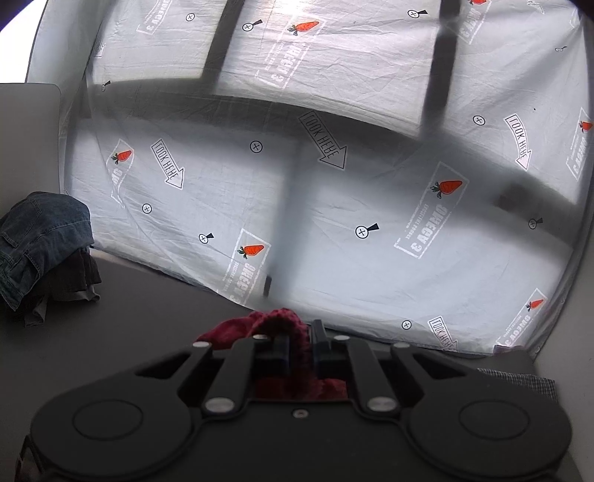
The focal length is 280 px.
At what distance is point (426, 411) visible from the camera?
51mm

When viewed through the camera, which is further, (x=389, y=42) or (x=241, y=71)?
(x=241, y=71)

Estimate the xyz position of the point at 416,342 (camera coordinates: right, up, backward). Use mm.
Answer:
(322, -241, -716)

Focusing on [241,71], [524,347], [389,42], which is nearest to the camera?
[389,42]

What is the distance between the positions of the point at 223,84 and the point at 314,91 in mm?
228

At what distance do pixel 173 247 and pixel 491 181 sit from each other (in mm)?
842

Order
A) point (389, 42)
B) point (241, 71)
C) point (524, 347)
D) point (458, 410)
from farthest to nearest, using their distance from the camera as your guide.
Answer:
1. point (524, 347)
2. point (241, 71)
3. point (389, 42)
4. point (458, 410)

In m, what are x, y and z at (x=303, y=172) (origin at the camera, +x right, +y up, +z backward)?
(0.001, 0.191, -0.600)

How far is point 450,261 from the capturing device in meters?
0.626

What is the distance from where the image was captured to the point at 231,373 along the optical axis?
0.234 ft

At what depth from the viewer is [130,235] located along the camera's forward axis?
29.54 inches

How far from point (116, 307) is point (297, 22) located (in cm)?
83.0

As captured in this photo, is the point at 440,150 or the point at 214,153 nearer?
the point at 440,150

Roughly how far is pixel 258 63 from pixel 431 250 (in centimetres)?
61.9

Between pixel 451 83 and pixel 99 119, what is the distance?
1009 mm

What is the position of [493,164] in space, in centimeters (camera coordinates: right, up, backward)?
(44.3, 21.8, -50.7)

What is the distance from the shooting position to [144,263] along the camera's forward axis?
76.5cm

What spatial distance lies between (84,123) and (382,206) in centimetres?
97.1

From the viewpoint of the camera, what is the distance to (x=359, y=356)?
0.084 m

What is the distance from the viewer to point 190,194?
0.657m

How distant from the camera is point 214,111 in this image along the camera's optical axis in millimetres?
585

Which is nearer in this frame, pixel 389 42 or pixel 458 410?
pixel 458 410

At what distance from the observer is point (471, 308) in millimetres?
683
